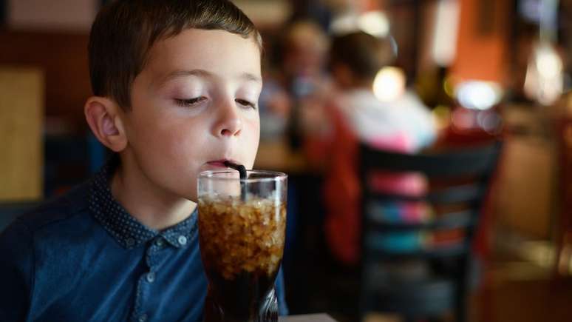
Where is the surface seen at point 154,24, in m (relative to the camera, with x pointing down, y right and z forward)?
(-0.17, -0.17, 0.80)

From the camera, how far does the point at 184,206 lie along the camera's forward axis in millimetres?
916

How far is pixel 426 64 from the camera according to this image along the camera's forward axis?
8453mm

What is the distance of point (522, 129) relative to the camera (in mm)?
5059

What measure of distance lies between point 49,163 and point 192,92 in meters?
2.04

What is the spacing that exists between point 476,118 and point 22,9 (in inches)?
157

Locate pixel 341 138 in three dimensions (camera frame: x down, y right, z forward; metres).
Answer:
(-0.08, 0.21, 2.37)

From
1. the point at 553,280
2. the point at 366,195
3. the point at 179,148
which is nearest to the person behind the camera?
the point at 179,148

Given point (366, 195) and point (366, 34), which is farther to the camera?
point (366, 34)

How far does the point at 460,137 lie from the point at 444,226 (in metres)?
0.73

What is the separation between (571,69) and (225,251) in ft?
17.9

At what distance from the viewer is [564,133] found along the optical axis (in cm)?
345

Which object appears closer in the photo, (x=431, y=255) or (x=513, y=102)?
(x=431, y=255)

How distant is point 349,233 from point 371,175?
13.9 inches

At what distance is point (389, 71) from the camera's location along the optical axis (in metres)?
7.09

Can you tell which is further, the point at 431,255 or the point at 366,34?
the point at 366,34

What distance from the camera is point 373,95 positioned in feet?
8.07

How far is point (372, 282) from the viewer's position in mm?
2117

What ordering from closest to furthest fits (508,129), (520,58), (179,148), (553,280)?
1. (179,148)
2. (553,280)
3. (508,129)
4. (520,58)

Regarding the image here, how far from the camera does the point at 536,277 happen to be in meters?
3.92

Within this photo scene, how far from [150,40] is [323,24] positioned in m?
8.17

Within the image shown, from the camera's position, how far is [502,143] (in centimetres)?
202

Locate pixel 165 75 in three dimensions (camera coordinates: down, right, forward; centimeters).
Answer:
(-11, -15, 78)
